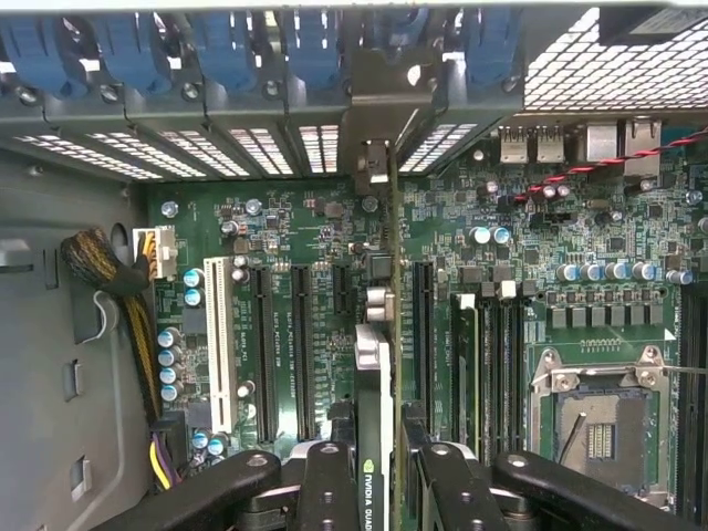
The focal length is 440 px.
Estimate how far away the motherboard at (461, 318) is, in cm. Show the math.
Real size ≈ 27.6 cm
Edge pixels: (156, 302), (680, 330)
Size in the image = √((680 - 156)² + (330 - 302)²) = 525 px
Depth = focal length · real size / size in the image = 440 · 27.6 / 525 = 23.1 cm
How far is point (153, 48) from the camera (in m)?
0.096
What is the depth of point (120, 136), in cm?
12.8
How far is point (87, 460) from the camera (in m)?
0.171
